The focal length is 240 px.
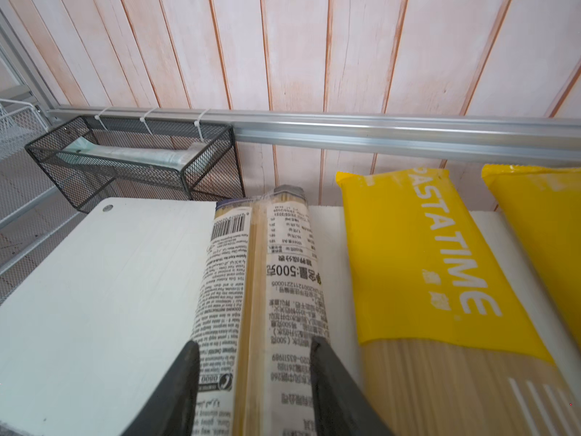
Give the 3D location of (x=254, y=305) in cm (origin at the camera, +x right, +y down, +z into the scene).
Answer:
(-2.3, 4.8, 14.3)

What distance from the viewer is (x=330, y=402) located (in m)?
0.077

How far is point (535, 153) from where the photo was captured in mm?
247

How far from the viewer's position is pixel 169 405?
0.193 feet

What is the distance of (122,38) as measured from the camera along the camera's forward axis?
0.330 metres

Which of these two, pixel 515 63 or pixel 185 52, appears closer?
pixel 515 63

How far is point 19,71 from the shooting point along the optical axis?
37.9cm

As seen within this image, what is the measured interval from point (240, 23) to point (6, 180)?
1.786 feet

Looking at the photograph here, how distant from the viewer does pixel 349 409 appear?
0.216ft

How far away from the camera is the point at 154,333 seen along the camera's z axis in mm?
158

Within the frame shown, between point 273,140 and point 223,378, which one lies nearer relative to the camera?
point 223,378

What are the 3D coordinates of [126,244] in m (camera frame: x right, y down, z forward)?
(-0.161, 0.025, 0.216)

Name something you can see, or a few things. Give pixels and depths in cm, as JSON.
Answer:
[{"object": "white-label bag", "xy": [258, 263], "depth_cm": 16.3}, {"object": "yellow PASTATIME bag", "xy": [428, 263], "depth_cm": 16.0}]

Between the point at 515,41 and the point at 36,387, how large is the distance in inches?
17.53

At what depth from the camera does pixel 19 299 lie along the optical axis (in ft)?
0.580

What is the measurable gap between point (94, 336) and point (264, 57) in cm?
32.4

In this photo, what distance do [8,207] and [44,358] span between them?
502 mm

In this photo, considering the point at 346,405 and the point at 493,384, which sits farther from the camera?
the point at 493,384
